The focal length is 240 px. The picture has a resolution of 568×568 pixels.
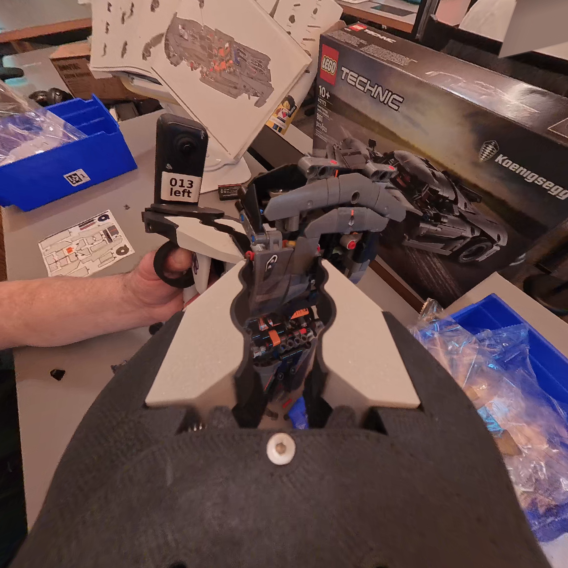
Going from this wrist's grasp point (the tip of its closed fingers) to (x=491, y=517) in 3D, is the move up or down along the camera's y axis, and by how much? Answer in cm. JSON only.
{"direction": "down", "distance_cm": 5.8}

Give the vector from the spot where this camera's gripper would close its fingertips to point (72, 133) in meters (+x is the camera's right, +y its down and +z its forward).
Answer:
(-0.515, -0.351, 0.428)

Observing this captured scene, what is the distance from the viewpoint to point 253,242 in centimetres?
12.5

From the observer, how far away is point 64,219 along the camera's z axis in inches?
21.04

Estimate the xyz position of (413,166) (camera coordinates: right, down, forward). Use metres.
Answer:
(0.169, -0.154, 0.311)

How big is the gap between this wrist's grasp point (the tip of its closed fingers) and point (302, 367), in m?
0.10

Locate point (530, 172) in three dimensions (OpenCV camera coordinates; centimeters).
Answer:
(22.4, -10.1, 21.6)

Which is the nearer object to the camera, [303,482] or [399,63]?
[303,482]

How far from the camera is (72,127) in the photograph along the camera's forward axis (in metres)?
0.58

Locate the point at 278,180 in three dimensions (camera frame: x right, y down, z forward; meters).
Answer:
(-0.003, -0.056, 0.129)

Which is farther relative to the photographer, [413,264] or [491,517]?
[413,264]

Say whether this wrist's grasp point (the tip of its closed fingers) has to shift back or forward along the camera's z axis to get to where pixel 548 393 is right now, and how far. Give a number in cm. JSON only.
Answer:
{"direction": "forward", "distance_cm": 12.8}

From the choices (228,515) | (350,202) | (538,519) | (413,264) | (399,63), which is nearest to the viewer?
(228,515)

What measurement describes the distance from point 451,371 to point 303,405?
164 mm

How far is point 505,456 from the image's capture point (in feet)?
0.83

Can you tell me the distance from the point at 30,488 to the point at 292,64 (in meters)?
0.70

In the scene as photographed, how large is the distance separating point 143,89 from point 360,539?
0.69 m

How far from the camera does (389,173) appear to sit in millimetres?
144

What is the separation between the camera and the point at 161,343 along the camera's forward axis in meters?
0.08

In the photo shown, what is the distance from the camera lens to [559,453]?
0.25 metres

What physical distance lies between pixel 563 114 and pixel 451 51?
0.67m

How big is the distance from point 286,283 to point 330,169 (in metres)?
0.07

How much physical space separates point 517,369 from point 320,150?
456mm

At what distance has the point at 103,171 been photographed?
58.4 centimetres

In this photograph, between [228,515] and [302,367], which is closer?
[228,515]

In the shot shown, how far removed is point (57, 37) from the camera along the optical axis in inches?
52.70

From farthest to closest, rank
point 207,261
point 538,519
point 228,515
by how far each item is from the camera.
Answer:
1. point 538,519
2. point 207,261
3. point 228,515
